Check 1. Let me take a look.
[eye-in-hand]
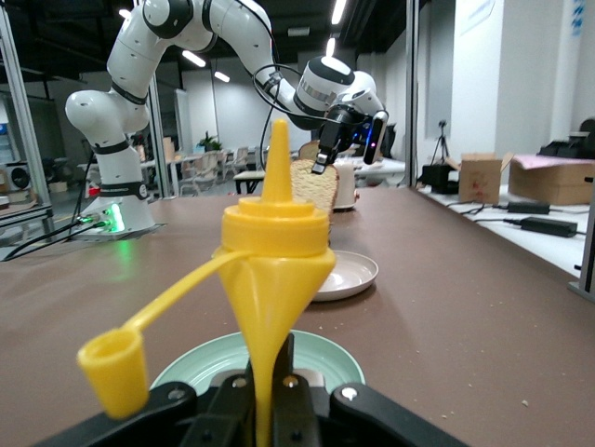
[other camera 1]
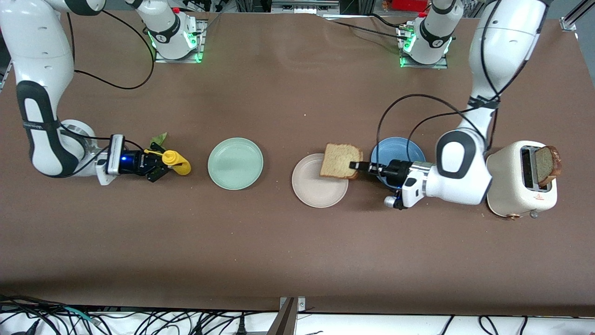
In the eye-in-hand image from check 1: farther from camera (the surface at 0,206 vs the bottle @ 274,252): the surface at 0,206
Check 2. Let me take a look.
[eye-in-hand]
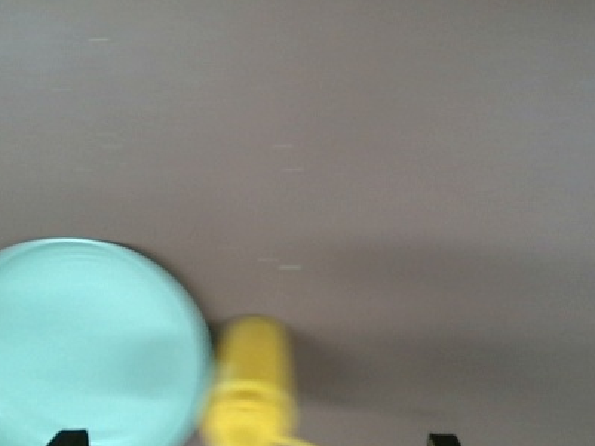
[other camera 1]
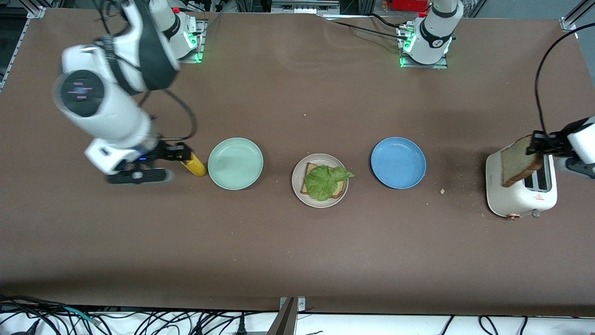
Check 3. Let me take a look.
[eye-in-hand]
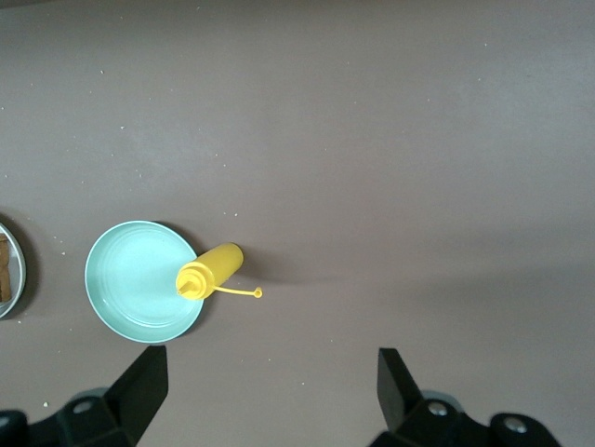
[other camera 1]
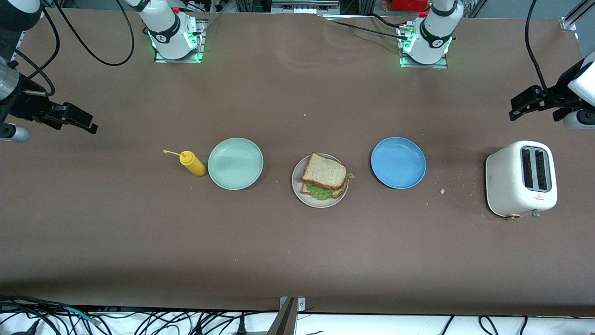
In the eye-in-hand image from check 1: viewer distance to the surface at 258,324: 116 mm
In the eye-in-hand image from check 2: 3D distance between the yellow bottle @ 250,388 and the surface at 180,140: 205 mm
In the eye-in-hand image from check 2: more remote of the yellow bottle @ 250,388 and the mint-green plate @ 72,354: the mint-green plate
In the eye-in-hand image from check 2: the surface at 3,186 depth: 441 mm
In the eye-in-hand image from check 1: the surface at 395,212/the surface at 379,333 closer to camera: the surface at 379,333
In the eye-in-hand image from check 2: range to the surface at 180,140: 442 mm
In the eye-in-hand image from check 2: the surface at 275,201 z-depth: 452 mm
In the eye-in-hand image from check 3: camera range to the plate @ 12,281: 608 mm
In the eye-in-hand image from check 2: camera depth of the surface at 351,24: 436 mm
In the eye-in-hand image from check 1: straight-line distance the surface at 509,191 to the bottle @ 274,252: 1548 mm
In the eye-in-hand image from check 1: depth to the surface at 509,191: 1412 mm
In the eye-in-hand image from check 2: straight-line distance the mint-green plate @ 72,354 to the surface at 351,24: 339 mm
